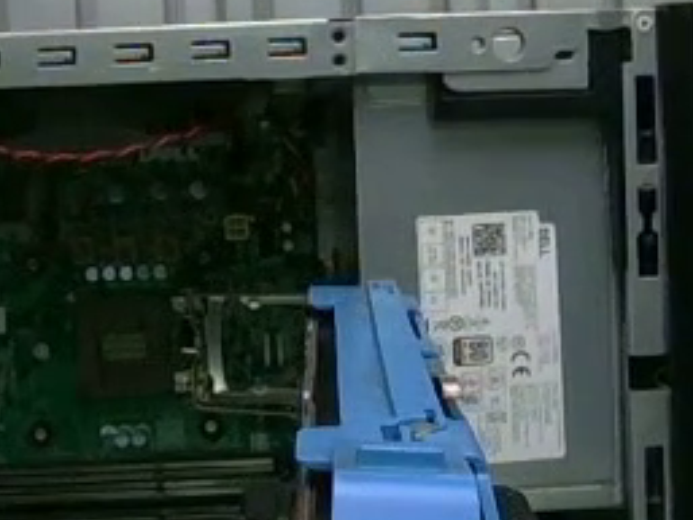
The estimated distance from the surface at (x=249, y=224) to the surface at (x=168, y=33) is seventeen centimetres.
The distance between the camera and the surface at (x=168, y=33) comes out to thirty centimetres.
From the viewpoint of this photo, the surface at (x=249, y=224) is forty-six centimetres away.
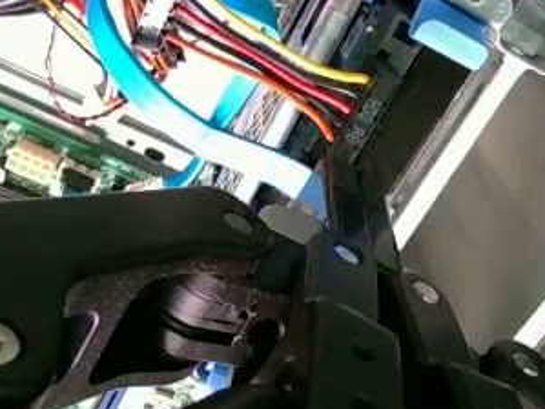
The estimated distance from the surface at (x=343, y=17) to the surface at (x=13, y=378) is twelve centimetres.
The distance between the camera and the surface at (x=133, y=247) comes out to ten centimetres.
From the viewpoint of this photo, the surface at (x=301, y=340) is ten centimetres away.
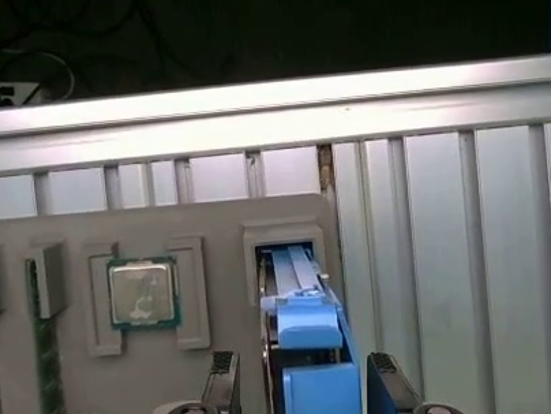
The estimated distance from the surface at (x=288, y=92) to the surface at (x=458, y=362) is eighteen centimetres.
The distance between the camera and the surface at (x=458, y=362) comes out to thirty-one centimetres.
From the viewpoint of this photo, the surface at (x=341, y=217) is thirty centimetres away.
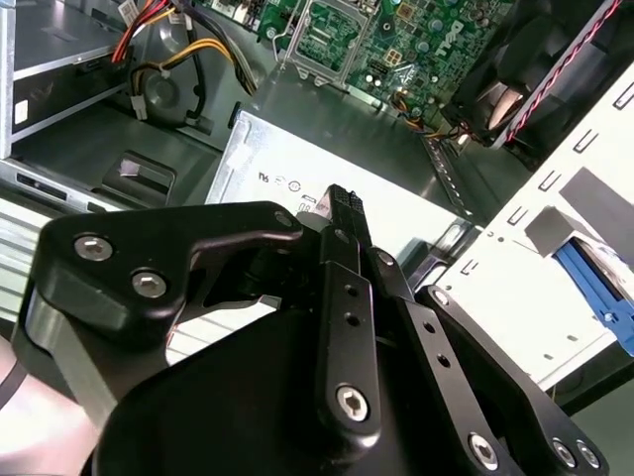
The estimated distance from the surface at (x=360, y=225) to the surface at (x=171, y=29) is twenty-six centimetres.
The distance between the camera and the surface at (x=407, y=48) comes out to thirty centimetres.
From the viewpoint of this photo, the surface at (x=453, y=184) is twenty-six centimetres away.
